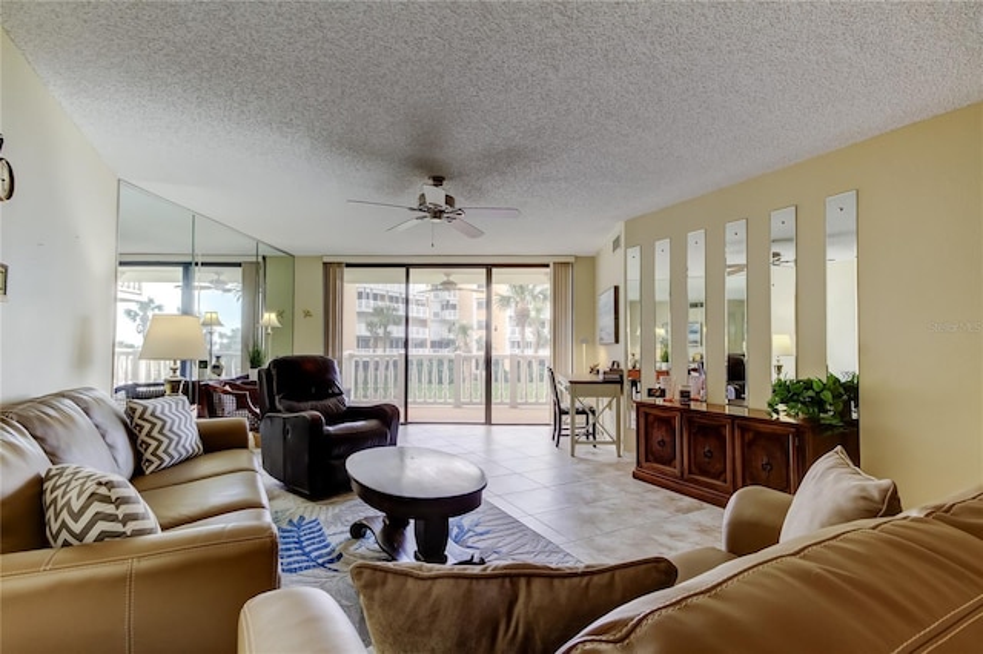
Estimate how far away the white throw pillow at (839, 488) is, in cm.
106.7
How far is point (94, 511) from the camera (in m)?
1.266
